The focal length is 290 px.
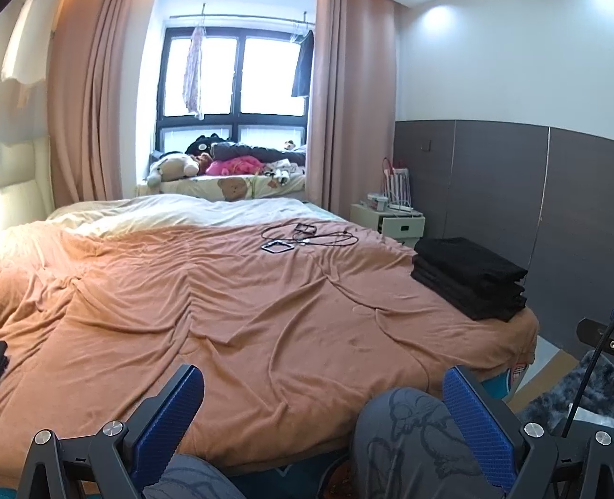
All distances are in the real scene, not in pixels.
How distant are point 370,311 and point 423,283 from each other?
244 millimetres

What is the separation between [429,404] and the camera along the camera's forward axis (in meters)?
0.30

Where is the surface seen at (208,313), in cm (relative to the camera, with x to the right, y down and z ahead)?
(-21.9, 13.7, 60.3)

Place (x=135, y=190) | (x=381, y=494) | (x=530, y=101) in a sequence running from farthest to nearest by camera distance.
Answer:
(x=135, y=190) > (x=530, y=101) > (x=381, y=494)

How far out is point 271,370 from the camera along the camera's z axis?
1.394 feet

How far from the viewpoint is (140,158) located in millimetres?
1735

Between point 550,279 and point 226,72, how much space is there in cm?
291.8

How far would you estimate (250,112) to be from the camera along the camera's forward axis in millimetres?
2506

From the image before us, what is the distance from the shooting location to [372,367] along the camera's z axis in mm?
438

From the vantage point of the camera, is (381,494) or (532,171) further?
(532,171)

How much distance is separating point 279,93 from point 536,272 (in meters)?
2.58

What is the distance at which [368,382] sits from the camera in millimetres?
403

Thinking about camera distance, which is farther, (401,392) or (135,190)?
(135,190)

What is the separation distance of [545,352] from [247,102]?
295.9 cm

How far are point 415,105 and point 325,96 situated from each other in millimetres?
695

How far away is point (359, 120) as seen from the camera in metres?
1.88

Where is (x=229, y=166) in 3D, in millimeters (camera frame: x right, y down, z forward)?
(-550, -594, 1963)

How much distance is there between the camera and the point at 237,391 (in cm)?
37.9

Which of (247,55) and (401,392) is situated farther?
(247,55)

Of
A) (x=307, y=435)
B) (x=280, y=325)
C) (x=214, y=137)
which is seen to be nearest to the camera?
(x=307, y=435)

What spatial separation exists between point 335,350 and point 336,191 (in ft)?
5.30

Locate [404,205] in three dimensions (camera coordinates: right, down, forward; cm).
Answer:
(68.7, -32.5, 197.6)

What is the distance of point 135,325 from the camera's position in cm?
52.2
